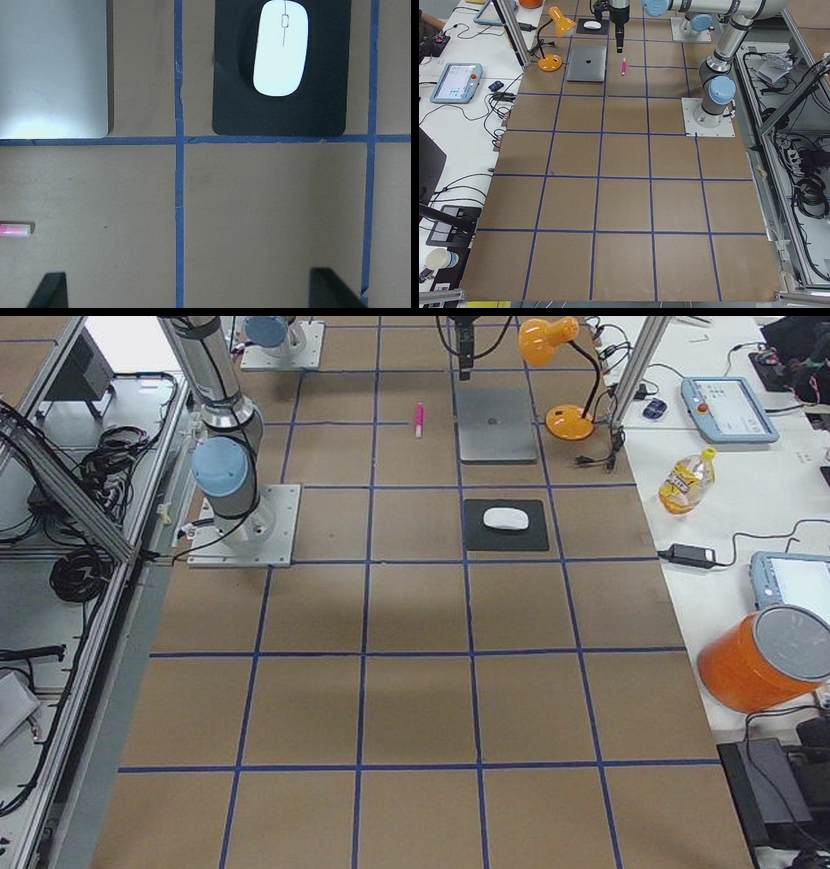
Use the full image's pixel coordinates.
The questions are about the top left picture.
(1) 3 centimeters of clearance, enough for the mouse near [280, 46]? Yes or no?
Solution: No
